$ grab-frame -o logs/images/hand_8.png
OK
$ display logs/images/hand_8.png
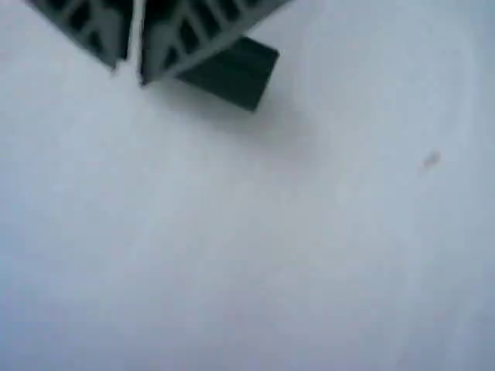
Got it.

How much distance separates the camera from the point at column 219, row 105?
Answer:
19.8 cm
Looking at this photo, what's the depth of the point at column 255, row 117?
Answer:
20.0 cm
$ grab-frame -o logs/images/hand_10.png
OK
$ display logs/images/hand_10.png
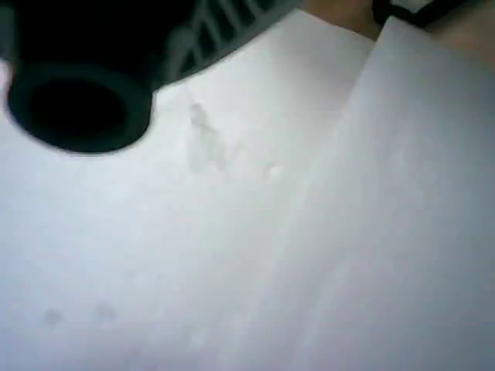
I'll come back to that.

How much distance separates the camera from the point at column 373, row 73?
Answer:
20.5 cm
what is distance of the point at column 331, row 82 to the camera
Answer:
20.5 cm
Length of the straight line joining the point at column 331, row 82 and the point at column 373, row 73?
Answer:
2.6 cm
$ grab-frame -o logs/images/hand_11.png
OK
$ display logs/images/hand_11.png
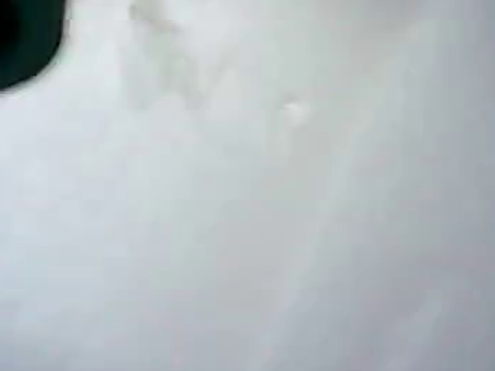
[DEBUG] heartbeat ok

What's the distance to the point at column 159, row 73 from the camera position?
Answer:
19.5 cm
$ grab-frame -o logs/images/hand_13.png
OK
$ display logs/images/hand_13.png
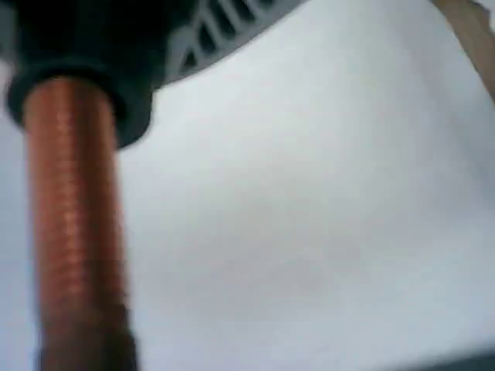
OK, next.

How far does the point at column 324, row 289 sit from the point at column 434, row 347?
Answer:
6.9 cm
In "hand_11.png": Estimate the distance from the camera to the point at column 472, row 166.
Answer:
20.6 cm
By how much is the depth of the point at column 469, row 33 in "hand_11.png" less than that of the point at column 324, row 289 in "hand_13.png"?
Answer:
4.0 cm
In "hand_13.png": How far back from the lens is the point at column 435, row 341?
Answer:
20.4 cm
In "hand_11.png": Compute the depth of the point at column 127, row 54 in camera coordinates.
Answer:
19.2 cm
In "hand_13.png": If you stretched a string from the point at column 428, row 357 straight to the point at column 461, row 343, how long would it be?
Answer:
2.1 cm
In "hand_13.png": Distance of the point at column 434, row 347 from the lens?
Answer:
20.2 cm
